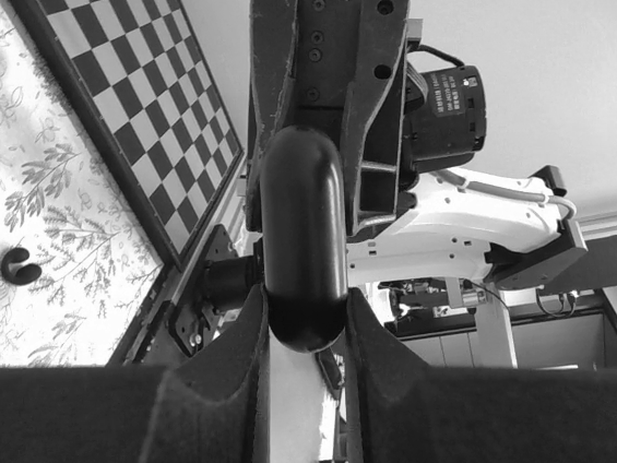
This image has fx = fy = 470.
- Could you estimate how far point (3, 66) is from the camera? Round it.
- 36 centimetres
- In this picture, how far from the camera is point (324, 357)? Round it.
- 101 centimetres
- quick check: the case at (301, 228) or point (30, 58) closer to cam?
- the case at (301, 228)
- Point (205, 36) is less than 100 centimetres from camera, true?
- yes
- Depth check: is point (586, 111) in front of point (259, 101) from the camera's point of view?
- no
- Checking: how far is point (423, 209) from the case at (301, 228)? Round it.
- 27 centimetres
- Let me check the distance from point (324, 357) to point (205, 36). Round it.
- 67 centimetres
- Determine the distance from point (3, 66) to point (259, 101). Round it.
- 29 centimetres
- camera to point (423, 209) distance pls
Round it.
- 38 centimetres
